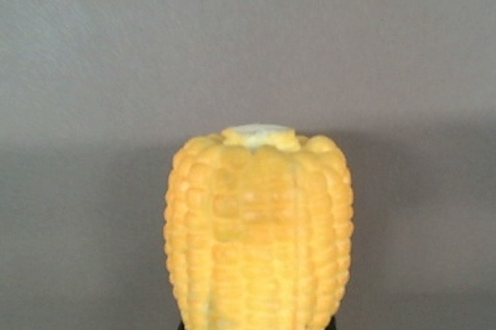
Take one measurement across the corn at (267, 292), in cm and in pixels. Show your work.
Actual size ~ 4.4 cm
Edge pixels: (174, 292), (343, 292)
Apparent size = 343 - 174 = 169 px
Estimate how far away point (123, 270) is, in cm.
18.6
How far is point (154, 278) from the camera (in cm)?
18.5
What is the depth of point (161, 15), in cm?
17.3
